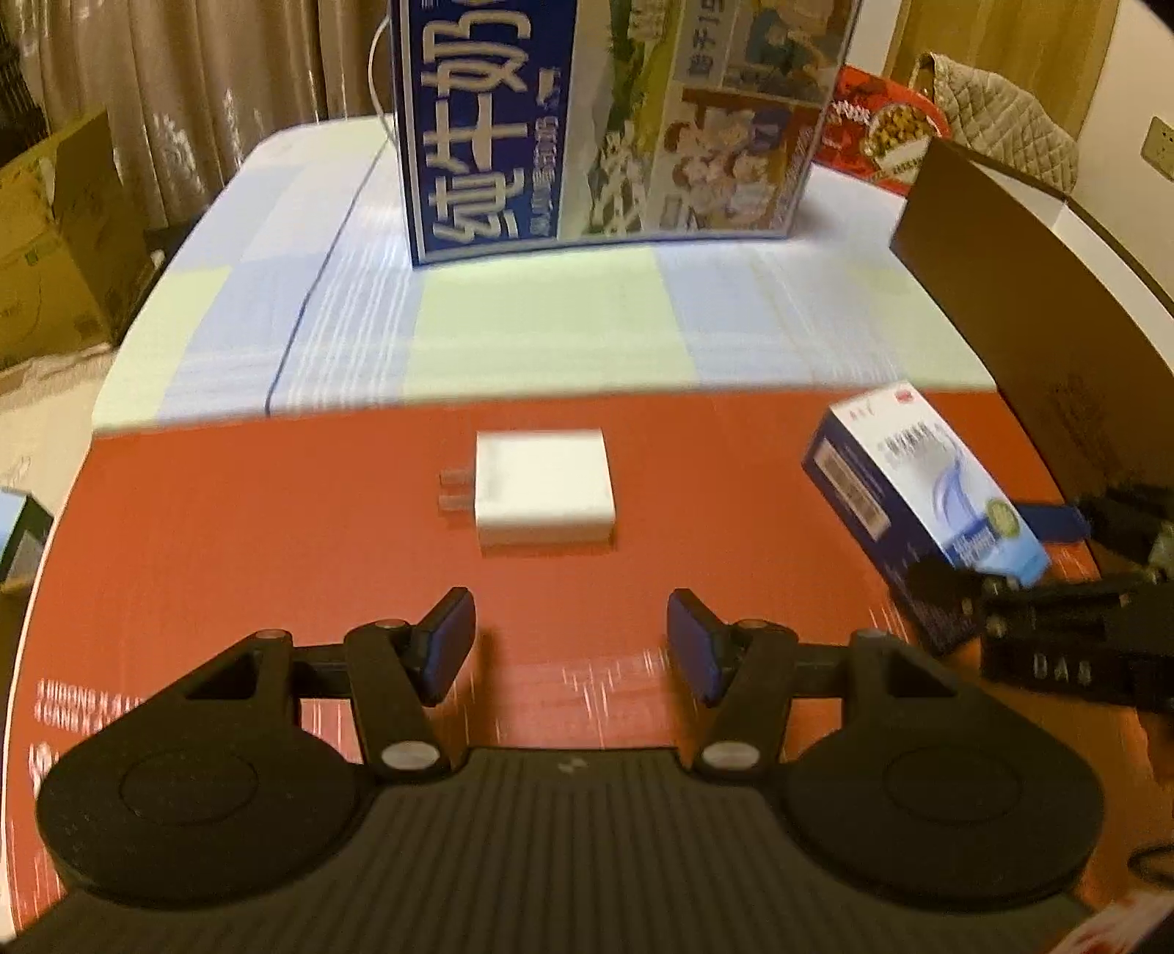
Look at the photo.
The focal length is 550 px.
The white charger plug near 544,489 — how wide is it in reality in inches? Digits only. 1.8
Which sits in front relative to the camera, the white charger plug near 544,489 or the big blue milk carton box near 610,125? white charger plug
How far away does the red sheet near 257,529 sit from the point where this was shot in inches? Digits only. 8.1
how far away is the red sheet near 257,529 from the white charger plug near 544,489
Answer in inches. Digits only. 4.9
What's the straight distance from the big blue milk carton box near 610,125 over to the checked cloth near 514,323 in inches? Digits only. 5.1
